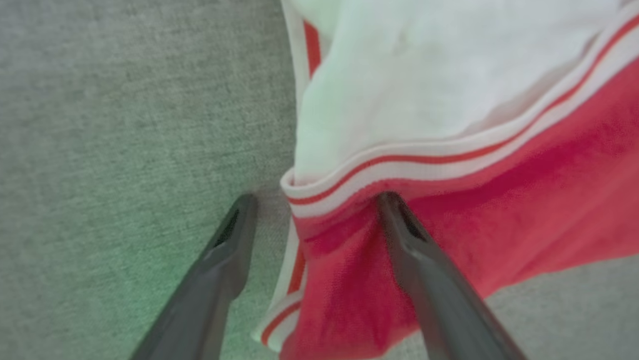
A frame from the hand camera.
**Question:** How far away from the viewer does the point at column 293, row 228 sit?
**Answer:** About 97 millimeters.

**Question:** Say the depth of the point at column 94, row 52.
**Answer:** 80 millimeters from the camera.

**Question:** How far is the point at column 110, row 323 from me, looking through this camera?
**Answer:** Approximately 98 millimeters.

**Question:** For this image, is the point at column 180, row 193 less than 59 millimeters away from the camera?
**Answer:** no

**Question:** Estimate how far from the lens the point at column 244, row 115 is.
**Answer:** I'd say 88 millimeters.

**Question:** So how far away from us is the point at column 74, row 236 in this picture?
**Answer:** 90 millimeters, roughly.

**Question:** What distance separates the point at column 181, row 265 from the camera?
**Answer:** I'd say 96 millimeters.

